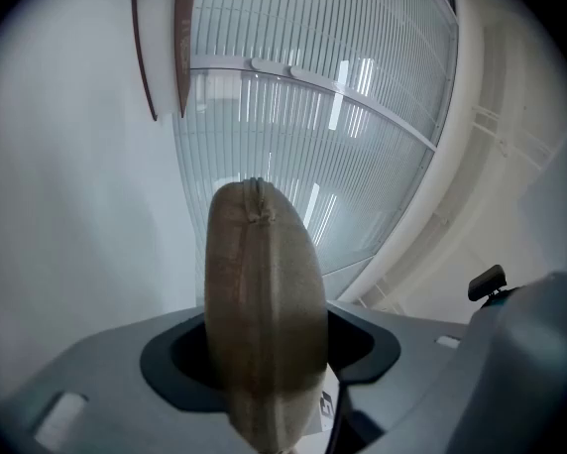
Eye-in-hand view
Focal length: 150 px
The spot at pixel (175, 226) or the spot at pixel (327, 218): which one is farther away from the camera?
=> the spot at pixel (327, 218)
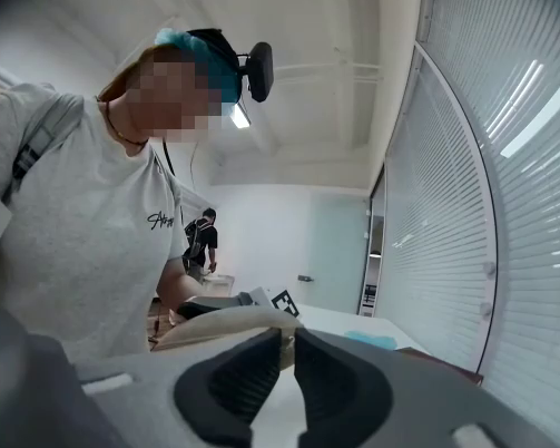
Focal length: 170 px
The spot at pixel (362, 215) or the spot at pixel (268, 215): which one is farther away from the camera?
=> the spot at pixel (268, 215)
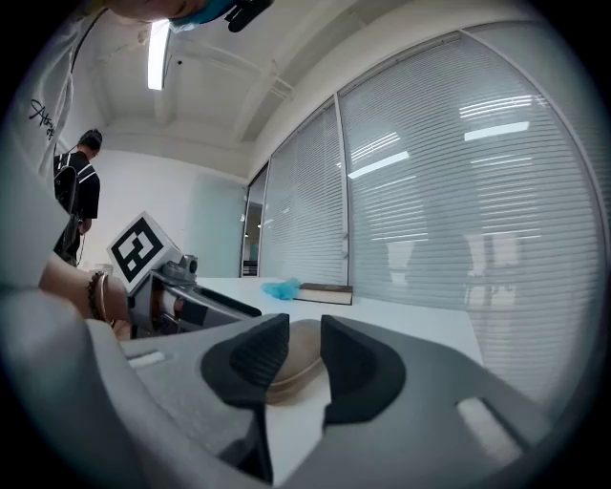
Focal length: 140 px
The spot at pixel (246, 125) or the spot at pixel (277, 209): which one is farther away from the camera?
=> the spot at pixel (246, 125)
